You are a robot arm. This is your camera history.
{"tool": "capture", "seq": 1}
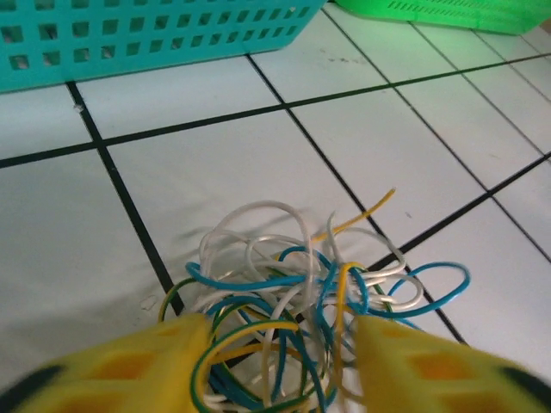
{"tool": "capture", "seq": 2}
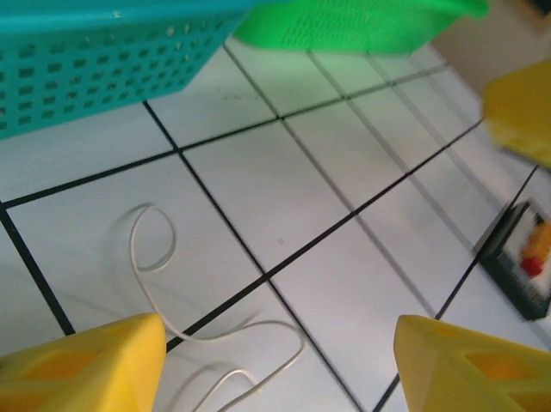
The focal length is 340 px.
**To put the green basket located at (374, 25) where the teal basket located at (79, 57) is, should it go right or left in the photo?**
left

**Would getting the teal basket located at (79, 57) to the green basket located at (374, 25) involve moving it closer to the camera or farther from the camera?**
farther

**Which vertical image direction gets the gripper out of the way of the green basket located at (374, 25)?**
down

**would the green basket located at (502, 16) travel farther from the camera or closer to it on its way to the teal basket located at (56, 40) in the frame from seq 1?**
closer

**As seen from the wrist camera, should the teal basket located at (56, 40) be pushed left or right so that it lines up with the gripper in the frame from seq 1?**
right

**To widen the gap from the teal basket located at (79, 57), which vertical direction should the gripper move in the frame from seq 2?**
down

